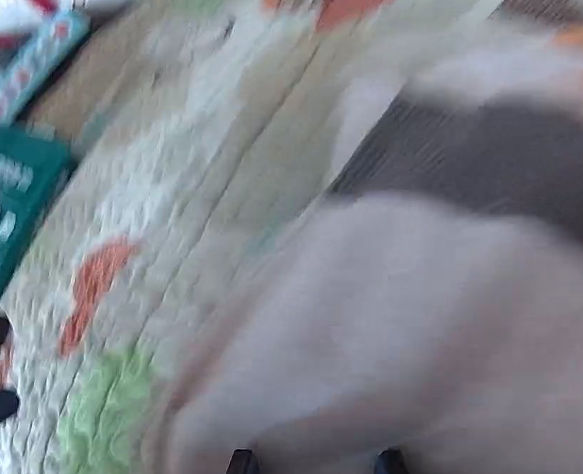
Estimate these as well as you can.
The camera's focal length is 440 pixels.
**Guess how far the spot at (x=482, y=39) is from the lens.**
21.6 cm or so.

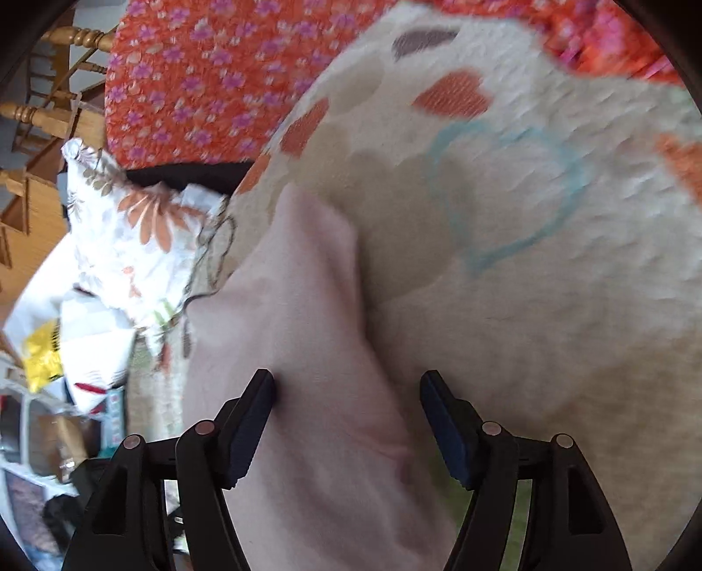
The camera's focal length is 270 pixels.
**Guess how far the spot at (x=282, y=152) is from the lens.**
27.0 cm or so.

